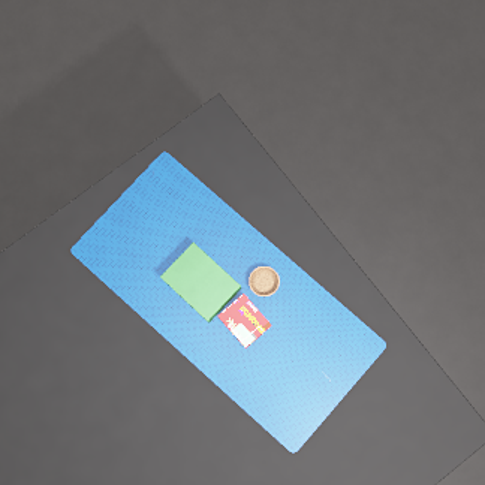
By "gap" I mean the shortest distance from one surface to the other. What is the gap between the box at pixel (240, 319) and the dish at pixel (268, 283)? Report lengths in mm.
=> 15 mm
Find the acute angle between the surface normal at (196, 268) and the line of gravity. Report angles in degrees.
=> 0°
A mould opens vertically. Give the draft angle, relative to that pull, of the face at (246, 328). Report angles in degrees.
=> 90°
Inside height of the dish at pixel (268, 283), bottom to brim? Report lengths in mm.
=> 19 mm
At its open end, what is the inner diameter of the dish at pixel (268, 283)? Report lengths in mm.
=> 50 mm
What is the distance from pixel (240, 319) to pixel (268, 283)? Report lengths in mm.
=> 90 mm
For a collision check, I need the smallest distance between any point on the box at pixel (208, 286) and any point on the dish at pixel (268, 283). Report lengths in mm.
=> 15 mm
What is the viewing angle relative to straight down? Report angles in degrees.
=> 12°
